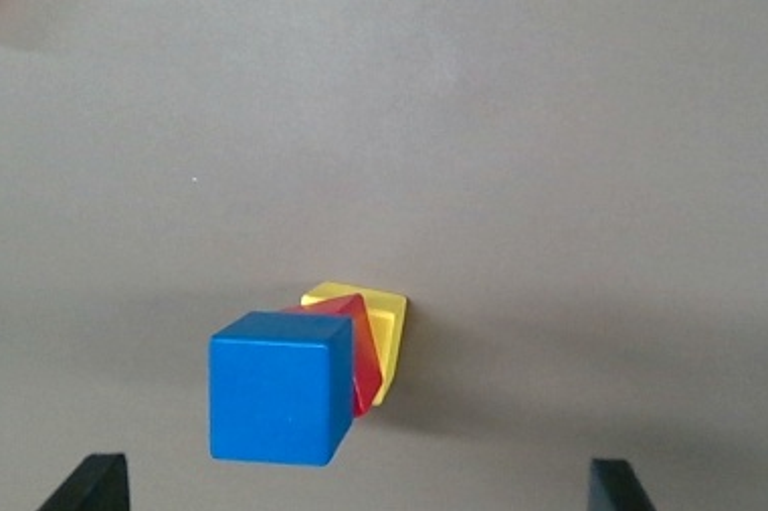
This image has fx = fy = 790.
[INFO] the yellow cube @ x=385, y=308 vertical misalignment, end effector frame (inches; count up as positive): -1.1
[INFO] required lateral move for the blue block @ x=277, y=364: left
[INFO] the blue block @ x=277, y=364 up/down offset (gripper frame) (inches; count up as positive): -0.8
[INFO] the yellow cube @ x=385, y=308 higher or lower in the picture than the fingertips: higher
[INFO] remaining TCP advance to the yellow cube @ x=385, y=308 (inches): 9.5
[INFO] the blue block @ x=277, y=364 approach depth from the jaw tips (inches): 5.3
